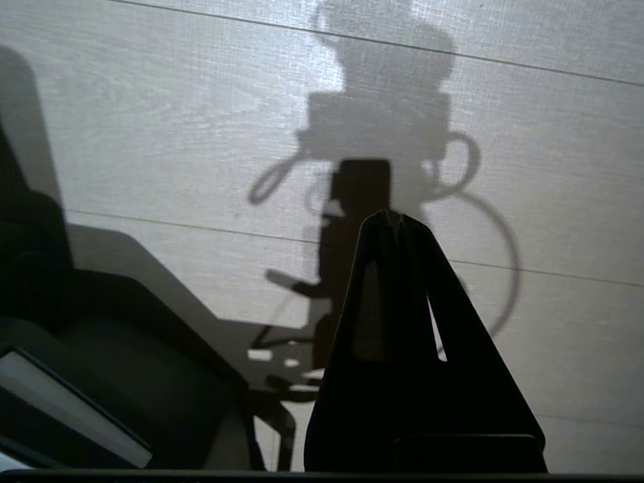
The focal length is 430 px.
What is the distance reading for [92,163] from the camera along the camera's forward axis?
1.419 feet

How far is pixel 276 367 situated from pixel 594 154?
1.346ft

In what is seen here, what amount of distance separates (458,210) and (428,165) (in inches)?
2.24

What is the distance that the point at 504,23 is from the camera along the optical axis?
0.351 meters

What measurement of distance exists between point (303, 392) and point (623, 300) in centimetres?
38.5

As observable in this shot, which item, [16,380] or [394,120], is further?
[394,120]

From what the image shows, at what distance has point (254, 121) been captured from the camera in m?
0.403

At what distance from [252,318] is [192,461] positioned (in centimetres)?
17.4

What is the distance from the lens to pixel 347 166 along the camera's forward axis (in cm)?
41.2

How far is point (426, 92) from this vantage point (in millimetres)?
379

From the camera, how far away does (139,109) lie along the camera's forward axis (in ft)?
1.335

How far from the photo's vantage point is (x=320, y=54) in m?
0.375

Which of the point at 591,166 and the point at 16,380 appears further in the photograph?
the point at 591,166

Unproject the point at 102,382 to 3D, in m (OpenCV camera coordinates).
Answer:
(-0.155, 0.100, 0.317)

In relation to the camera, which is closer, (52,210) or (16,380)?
(16,380)

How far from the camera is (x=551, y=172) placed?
0.397 m

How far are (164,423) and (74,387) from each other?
77mm

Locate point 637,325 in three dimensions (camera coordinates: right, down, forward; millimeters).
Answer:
(359, 95, 456)

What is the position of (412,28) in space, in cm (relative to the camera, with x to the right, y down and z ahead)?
(7.7, -18.1, 36.0)

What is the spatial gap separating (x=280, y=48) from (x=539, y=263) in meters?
0.332

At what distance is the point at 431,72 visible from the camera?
37.2 cm
